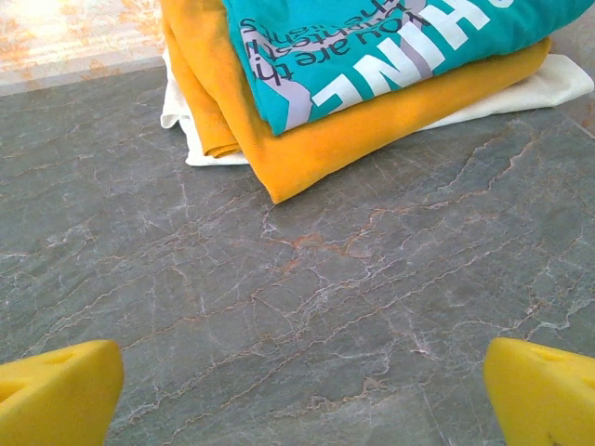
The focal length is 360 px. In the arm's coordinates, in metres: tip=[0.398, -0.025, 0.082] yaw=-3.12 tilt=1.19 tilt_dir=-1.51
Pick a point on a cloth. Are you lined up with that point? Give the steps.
Cloth: pixel (561, 81)
Going straight down, the gripper lands at: (320, 423)
Gap right in the picture ≈ 0.184 m
Gap up in the picture ≈ 0.214 m
Picture right, in the arm's axes = (cos(yaw), sin(yaw)) = (cos(-3.12), sin(-3.12)) = (-1.000, -0.022)
Picture up, in the arm's axes = (-sin(yaw), cos(yaw)) = (0.022, -1.000)
Move = gap right * picture right + gap up * picture up = 0.184 * (-1.000, -0.022) + 0.214 * (0.022, -1.000) = (-0.179, -0.218) m
Target = tip + move = (0.398, -0.025) + (-0.179, -0.218) = (0.219, -0.243) m
Length of the move = sqrt((-0.179)^2 + (-0.218)^2) = 0.282 m
Lined up (within 0.02 m)? 0.282 >= 0.02, so no
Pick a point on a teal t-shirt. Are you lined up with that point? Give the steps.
Teal t-shirt: pixel (317, 58)
Going straight down, the gripper lands at: (320, 423)
Gap right in the picture ≈ 0.009 m
Gap up in the picture ≈ 0.180 m
Picture right, in the arm's axes = (cos(yaw), sin(yaw)) = (cos(-3.12), sin(-3.12)) = (-1.000, -0.022)
Picture up, in the arm's axes = (-sin(yaw), cos(yaw)) = (0.022, -1.000)
Move = gap right * picture right + gap up * picture up = 0.009 * (-1.000, -0.022) + 0.180 * (0.022, -1.000) = (-0.005, -0.180) m
Target = tip + move = (0.398, -0.025) + (-0.005, -0.180) = (0.393, -0.205) m
Length of the move = sqrt((-0.005)^2 + (-0.180)^2) = 0.180 m
Lined up (within 0.02 m)? 0.180 >= 0.02, so no
